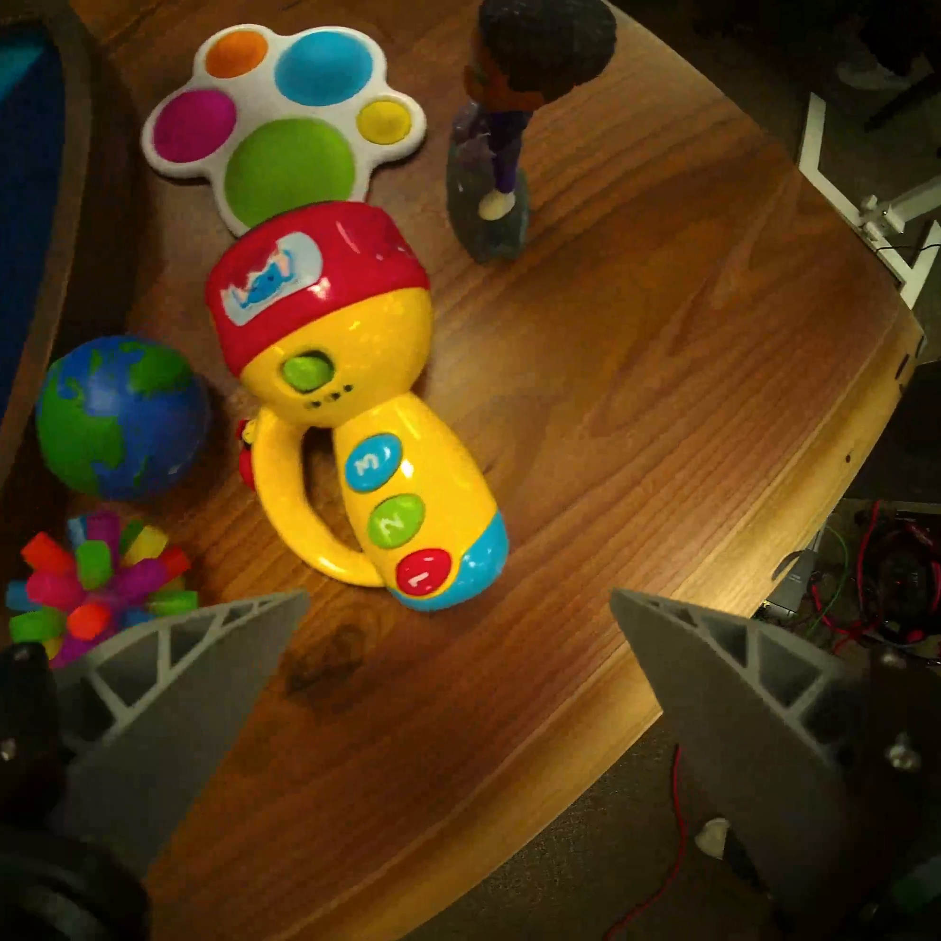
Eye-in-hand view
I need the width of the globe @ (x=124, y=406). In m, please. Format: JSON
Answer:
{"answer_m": 0.059}
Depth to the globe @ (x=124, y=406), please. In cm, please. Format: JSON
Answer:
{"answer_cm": 14.2}
